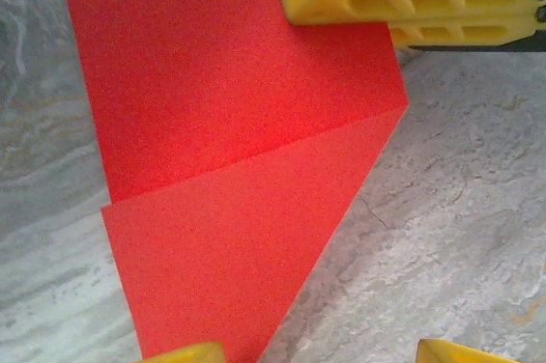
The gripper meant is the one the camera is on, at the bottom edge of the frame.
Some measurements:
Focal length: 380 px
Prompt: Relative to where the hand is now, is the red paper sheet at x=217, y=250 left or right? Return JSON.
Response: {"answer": "left"}

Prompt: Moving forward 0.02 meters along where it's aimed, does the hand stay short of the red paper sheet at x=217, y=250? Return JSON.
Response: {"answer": true}

